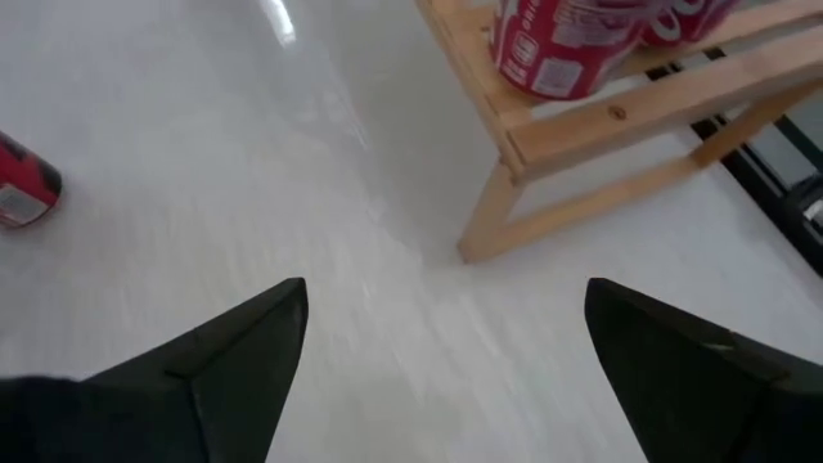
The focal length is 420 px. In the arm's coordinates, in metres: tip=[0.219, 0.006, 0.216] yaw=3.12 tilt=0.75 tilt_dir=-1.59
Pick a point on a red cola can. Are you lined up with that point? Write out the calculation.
Red cola can: pixel (30, 178)
Going straight down, the gripper lands at: (426, 370)
Offset right in the picture: about -0.302 m
Offset up in the picture: about 0.135 m
Picture right, in the arm's axes = (cos(yaw), sin(yaw)) = (cos(3.12), sin(3.12)) = (-1.000, 0.022)
Picture up, in the arm's axes = (-sin(yaw), cos(yaw)) = (-0.022, -1.000)
Move = offset right * picture right + offset up * picture up = -0.302 * (-1.000, 0.022) + 0.135 * (-0.022, -1.000) = (0.299, -0.142) m
Target = tip + move = (0.219, 0.006) + (0.299, -0.142) = (0.518, -0.136) m
Length of the move = sqrt(0.299^2 + (-0.142)^2) = 0.331 m
Lined up (within 0.02 m)? 0.331 >= 0.02, so no
